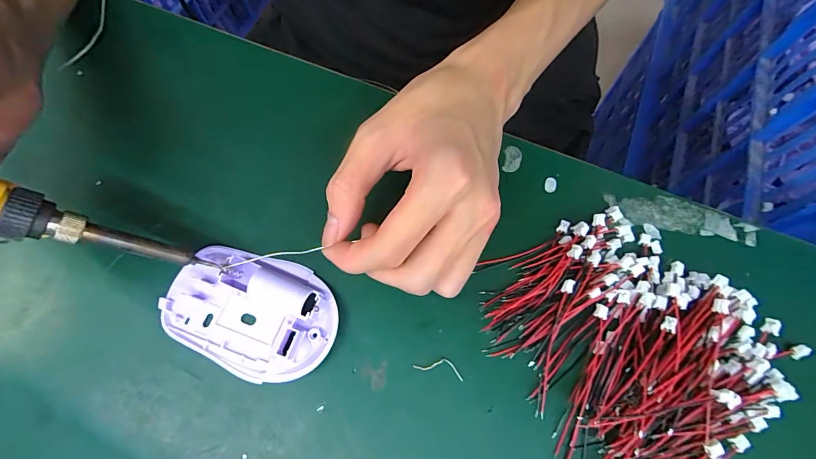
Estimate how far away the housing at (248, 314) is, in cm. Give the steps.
Endpoints: (181, 269), (328, 354)
Actual size: about 9.2 cm
Size in the image = sqrt((328 - 181)^2 + (354 - 269)^2) = 170 px
Focal length: about 380 px
Distance = focal length * actual size / size in the image = 380 * 9.2 / 170 = 20.6 cm
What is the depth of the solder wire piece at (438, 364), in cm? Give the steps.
Endpoints: (412, 364), (463, 378)
Actual size: about 2.8 cm
Size in the image = sqrt((463 - 412)^2 + (378 - 364)^2) = 53 px
Distance = focal length * actual size / size in the image = 380 * 2.8 / 53 = 20.1 cm
